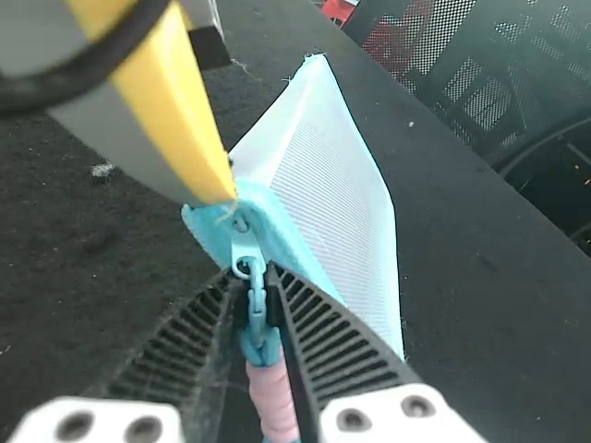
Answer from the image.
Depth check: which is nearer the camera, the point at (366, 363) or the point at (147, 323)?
The point at (366, 363)
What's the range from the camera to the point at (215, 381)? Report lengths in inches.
About 3.7 inches
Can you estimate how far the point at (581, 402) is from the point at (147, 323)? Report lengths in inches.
About 11.5 inches
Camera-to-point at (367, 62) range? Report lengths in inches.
About 19.6 inches
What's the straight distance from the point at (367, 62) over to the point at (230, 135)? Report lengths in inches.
About 10.0 inches
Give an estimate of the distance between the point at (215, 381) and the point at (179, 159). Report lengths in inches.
About 1.9 inches
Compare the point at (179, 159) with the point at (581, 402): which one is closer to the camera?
The point at (179, 159)
